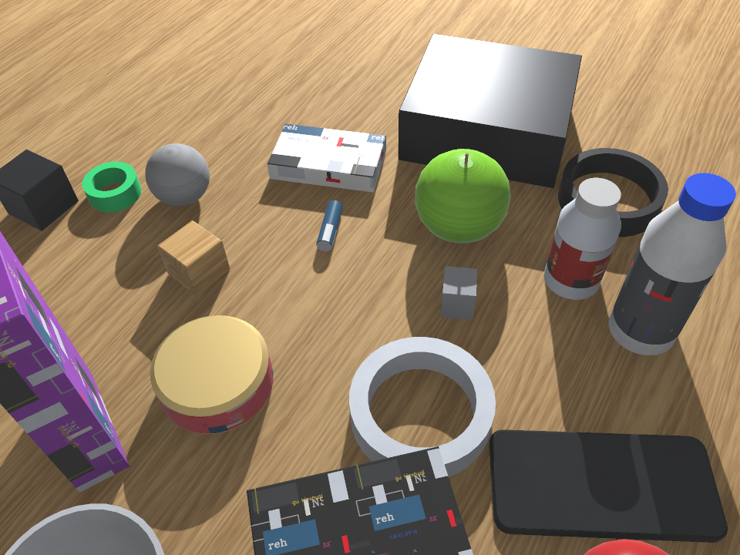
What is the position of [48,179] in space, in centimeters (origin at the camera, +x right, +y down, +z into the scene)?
(-28.4, -8.7, 60.9)

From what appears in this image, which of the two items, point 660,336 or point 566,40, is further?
point 566,40

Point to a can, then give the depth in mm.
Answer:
[212, 374], 485 mm

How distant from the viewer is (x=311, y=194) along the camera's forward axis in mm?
648

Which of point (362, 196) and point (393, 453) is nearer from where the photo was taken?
point (393, 453)

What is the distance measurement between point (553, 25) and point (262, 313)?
52.3cm

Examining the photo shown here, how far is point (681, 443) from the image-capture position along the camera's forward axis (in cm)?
47.3

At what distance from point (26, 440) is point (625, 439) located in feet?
1.39

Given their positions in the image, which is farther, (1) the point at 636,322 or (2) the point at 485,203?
(2) the point at 485,203

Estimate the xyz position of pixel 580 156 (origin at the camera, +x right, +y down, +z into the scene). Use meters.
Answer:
(0.196, -0.113, 0.638)

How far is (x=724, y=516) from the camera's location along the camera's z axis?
44.2cm

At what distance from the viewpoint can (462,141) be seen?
0.64m

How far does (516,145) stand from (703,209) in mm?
225

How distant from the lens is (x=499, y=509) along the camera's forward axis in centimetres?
44.7

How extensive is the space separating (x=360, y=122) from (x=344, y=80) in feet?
0.25

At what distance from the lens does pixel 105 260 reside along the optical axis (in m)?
0.60

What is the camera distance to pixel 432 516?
1.223ft

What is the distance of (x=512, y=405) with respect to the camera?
503 millimetres

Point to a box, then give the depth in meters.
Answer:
(327, 157), 0.650 meters
